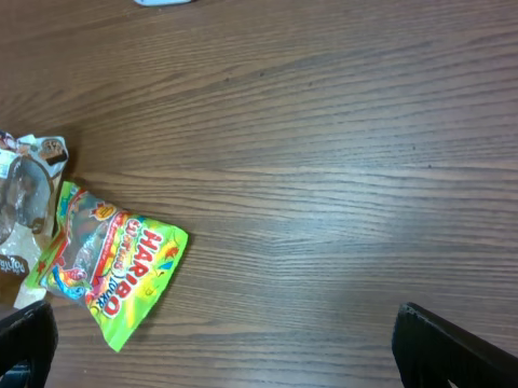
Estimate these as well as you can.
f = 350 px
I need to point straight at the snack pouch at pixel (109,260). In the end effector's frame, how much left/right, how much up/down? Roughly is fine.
You'd move 13 centimetres to the left and 16 centimetres down.

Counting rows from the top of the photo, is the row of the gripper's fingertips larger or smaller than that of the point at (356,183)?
The row number is larger for the gripper's fingertips.

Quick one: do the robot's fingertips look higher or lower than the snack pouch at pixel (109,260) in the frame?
In the frame, the robot's fingertips appear lower than the snack pouch at pixel (109,260).

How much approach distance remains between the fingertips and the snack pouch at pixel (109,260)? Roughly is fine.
26 centimetres in the pointing direction.

